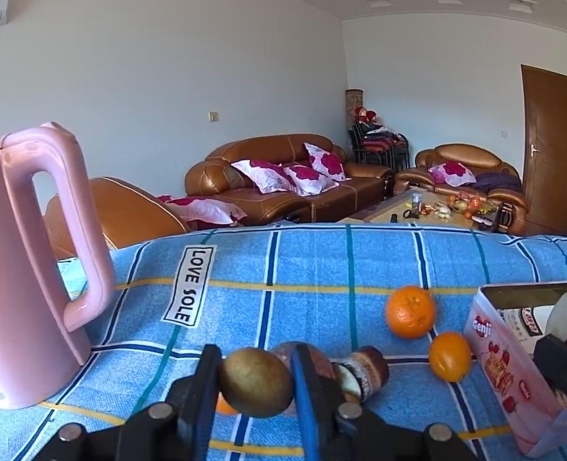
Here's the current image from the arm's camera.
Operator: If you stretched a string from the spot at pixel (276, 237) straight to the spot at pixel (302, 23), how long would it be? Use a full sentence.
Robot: From the spot at pixel (276, 237) to the spot at pixel (302, 23) it is 4.04 metres.
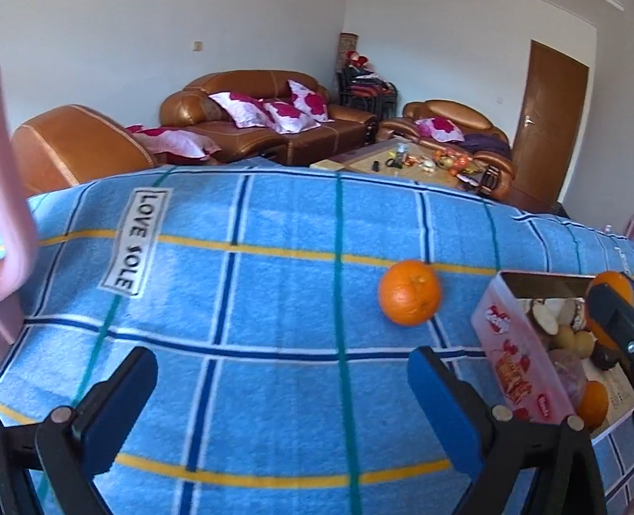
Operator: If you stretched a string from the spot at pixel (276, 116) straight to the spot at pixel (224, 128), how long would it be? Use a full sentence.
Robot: From the spot at pixel (276, 116) to the spot at pixel (224, 128) it is 0.51 metres.
